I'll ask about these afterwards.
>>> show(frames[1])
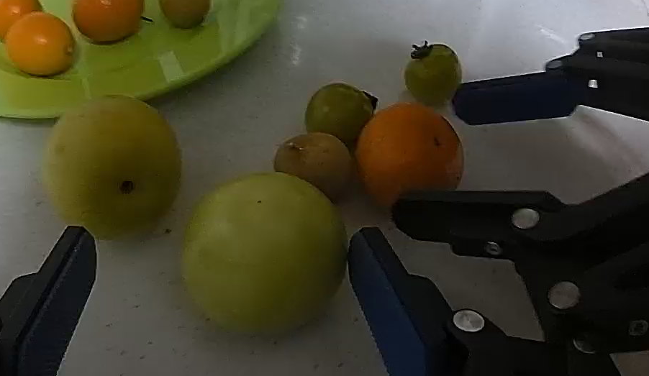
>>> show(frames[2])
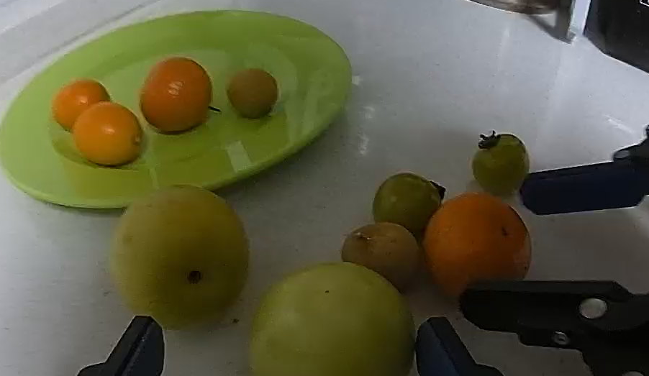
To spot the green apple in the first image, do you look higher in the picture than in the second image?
Yes
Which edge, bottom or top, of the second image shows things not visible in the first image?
Top
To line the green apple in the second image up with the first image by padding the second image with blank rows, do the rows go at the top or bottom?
Bottom
